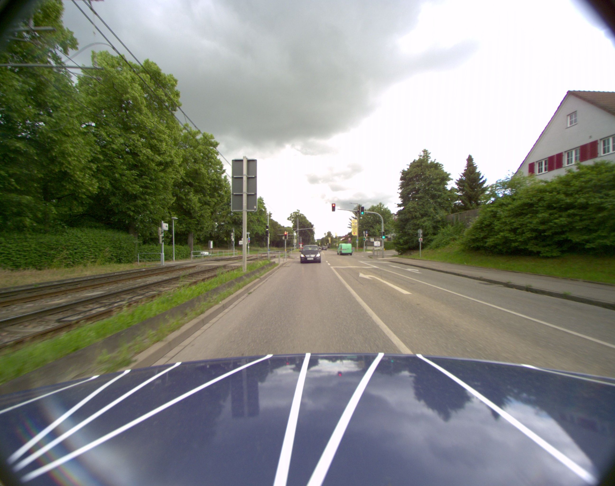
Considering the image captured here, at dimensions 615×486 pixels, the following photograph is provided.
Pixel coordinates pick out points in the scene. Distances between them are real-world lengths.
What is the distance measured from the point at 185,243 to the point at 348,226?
56501 millimetres

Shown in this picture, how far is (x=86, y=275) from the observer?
429 inches

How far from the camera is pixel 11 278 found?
907cm

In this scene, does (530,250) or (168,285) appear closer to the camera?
(168,285)

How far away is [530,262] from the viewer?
439 inches

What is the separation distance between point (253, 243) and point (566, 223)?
63.7 metres

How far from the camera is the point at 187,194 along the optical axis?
22.8 metres

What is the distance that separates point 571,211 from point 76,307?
18.3 m

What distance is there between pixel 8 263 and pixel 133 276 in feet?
14.5

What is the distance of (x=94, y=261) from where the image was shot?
13.0m

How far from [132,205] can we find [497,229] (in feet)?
77.1

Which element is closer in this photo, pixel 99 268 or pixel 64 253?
pixel 64 253

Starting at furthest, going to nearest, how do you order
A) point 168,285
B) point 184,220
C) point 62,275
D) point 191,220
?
point 184,220 > point 191,220 > point 62,275 > point 168,285

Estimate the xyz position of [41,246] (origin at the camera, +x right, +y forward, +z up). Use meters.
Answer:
(-13.21, 10.67, -0.07)

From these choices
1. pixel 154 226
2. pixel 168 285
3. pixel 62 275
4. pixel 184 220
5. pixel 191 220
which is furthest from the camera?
pixel 184 220

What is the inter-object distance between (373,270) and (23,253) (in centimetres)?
1759

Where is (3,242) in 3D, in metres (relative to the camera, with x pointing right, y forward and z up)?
(-13.29, 9.40, 0.11)

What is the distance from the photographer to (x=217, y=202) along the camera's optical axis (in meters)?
27.0

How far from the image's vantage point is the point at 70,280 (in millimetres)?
9837

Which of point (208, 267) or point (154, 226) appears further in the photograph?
point (154, 226)

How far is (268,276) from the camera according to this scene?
11.0 meters

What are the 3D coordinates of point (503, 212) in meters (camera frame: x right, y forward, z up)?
(11.07, 12.26, 1.89)

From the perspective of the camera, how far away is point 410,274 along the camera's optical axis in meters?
11.6
